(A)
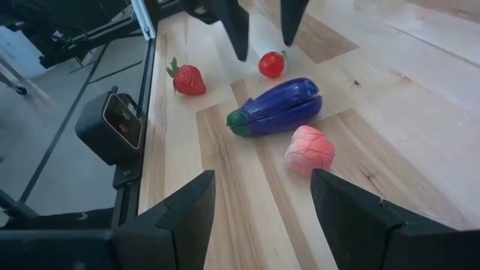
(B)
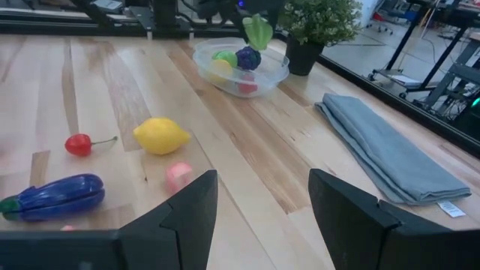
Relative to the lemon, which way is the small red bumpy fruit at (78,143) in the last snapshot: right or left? left
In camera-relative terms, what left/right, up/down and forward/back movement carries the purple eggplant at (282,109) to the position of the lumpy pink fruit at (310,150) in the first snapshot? 11 mm right / 28 mm down / 34 mm back
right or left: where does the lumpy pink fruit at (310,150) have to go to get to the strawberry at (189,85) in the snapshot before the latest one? left
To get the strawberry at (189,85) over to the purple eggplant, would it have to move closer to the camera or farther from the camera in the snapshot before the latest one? closer
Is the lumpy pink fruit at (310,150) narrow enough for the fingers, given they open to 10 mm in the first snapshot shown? no
